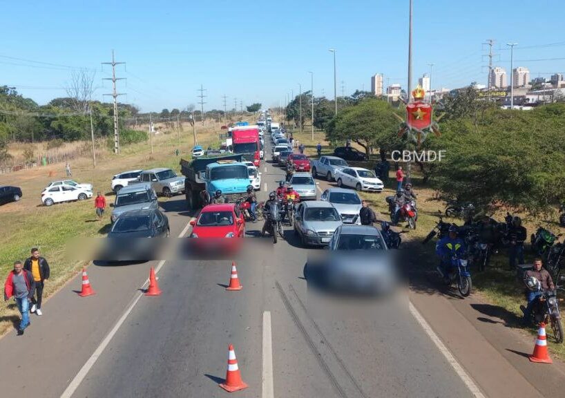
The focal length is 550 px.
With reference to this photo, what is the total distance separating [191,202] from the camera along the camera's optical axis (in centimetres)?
2717

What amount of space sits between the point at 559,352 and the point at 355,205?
513 inches

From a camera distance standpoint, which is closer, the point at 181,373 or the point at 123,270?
the point at 181,373

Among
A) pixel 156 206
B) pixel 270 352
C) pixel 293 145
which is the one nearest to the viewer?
pixel 270 352

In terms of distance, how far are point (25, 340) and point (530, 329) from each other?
979 cm

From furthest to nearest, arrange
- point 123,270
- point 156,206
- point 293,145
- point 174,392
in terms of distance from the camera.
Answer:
point 293,145 → point 156,206 → point 123,270 → point 174,392

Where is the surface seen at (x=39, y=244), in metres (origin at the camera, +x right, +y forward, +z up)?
(-10.55, 23.78, -1.99)

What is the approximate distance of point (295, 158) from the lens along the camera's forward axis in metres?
42.8

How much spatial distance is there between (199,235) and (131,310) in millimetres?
4992

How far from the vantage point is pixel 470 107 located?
2000 inches

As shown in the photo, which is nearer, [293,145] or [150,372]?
[150,372]

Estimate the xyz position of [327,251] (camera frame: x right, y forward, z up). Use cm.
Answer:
(117, 1416, -135)

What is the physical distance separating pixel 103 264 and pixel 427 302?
9633mm

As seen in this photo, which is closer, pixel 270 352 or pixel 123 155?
pixel 270 352

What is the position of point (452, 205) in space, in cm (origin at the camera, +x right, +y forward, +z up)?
(637, 2053, -25)

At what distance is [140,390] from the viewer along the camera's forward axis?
807 cm

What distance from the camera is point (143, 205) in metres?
23.1

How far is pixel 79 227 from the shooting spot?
25844 mm

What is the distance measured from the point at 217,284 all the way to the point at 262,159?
43890 millimetres

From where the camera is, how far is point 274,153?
54125mm

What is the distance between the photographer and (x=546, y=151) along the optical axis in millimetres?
12547

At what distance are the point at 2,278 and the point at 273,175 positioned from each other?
26.3m

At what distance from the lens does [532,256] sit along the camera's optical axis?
16.7 m
